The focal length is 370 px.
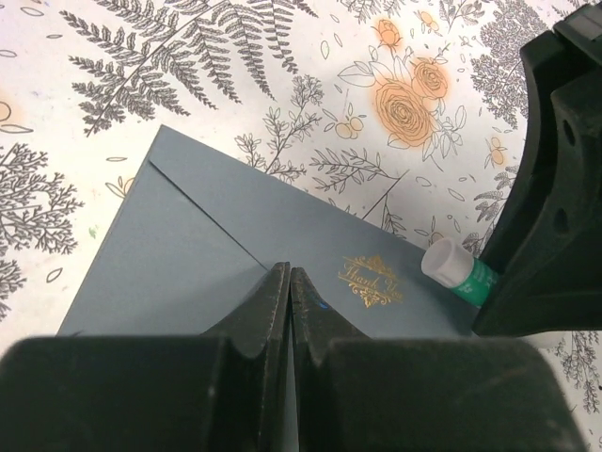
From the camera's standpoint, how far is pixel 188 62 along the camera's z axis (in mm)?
164

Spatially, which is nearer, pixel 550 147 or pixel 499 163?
pixel 550 147

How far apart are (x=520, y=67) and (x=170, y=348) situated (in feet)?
1.14

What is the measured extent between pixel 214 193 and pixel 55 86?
7.1 cm

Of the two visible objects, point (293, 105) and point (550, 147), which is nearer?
point (550, 147)

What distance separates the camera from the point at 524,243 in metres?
0.14

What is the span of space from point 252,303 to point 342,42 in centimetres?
17.1

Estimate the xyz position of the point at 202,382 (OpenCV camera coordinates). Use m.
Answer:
(-0.008, 0.013, 0.031)

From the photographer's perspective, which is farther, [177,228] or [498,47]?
[498,47]

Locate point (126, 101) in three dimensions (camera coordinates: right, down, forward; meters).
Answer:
(-0.067, -0.051, 0.147)

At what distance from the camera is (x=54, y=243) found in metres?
0.12

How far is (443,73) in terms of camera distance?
24.1cm

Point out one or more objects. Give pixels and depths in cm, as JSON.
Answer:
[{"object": "dark envelope", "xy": [188, 254], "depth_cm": 13.9}]

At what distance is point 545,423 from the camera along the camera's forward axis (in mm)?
29

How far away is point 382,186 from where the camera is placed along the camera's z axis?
0.19 metres

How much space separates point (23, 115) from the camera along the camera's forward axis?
0.425 ft

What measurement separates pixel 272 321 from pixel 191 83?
0.12 metres

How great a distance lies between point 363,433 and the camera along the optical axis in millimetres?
29
